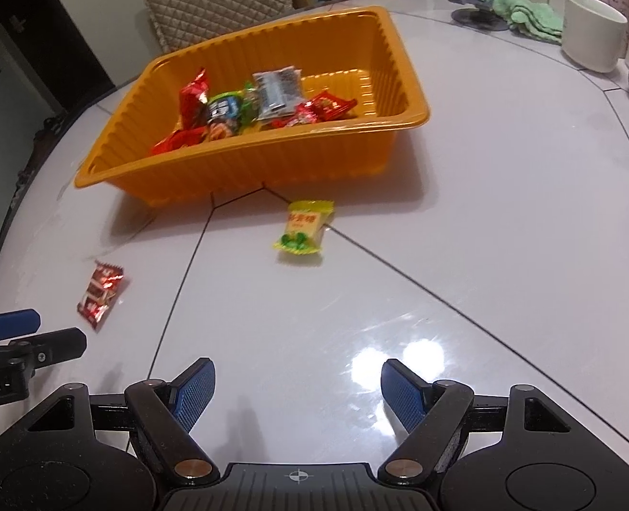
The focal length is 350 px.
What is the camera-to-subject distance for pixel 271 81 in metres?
0.330

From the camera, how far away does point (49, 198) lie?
0.381m

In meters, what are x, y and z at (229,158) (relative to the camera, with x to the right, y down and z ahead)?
(-0.061, -0.071, 0.250)

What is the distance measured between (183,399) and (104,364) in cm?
18.9

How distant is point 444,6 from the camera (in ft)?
1.435

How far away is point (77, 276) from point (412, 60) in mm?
420

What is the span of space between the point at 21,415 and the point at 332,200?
13.29 inches

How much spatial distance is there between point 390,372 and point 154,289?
20.4cm

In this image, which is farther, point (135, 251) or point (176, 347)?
point (135, 251)

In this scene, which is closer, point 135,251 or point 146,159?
point 146,159

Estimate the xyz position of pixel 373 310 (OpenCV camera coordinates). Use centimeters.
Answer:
(3.6, 3.3, 21.5)

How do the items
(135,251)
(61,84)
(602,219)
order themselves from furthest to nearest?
(61,84), (135,251), (602,219)

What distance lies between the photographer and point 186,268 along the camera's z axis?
0.863 ft

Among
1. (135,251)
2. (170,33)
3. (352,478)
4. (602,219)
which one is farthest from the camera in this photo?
(170,33)

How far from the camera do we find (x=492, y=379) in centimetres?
17.7

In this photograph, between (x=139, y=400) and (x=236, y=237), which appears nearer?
(x=139, y=400)

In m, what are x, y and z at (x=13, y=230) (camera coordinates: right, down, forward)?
(-0.422, -0.043, 0.375)

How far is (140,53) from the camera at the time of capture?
3.729ft

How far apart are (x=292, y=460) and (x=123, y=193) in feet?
1.002

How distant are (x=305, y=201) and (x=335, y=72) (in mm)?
192

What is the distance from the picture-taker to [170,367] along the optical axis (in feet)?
0.726

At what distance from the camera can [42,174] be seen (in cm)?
43.1

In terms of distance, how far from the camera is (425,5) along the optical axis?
0.448 m
